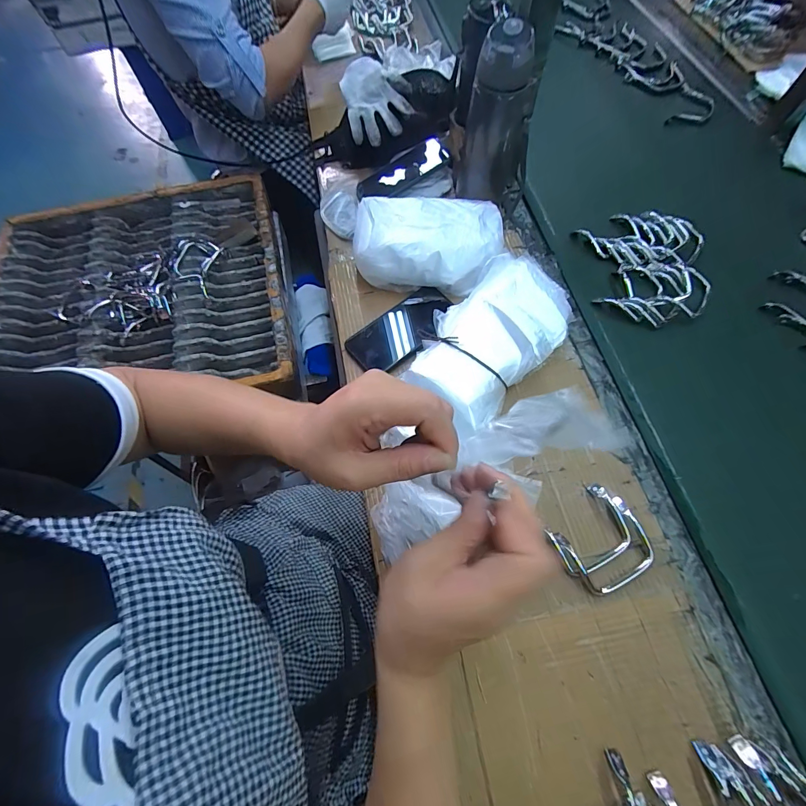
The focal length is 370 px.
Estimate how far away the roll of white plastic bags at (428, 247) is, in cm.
55.9
